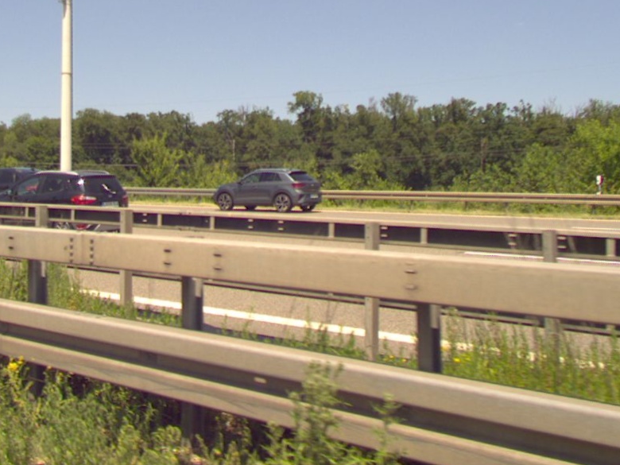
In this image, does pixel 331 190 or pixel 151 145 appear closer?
pixel 331 190

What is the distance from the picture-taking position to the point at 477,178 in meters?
35.7

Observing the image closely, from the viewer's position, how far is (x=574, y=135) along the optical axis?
33.9 m

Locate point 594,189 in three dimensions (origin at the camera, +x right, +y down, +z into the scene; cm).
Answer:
(984, -156, 2996)

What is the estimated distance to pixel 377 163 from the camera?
117ft

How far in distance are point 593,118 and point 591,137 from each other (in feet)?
3.05

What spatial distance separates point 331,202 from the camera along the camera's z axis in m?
27.0

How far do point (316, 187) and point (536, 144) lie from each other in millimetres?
10578

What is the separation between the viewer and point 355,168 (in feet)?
117

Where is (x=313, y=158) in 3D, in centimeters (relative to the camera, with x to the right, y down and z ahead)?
(8, -336, 3689)

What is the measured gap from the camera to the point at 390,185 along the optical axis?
3481 centimetres

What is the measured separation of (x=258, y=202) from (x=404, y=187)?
7.88 m

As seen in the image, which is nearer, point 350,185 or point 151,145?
point 350,185

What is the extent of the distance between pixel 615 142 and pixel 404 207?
7668 millimetres

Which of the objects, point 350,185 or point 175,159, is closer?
point 350,185

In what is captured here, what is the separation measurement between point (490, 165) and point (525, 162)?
80.6 inches

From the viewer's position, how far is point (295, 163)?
122 ft

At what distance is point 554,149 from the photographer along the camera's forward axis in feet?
109

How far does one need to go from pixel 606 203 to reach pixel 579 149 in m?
8.02

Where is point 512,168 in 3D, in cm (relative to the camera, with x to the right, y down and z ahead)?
(796, -260, 3351)

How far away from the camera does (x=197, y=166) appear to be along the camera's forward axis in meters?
42.1
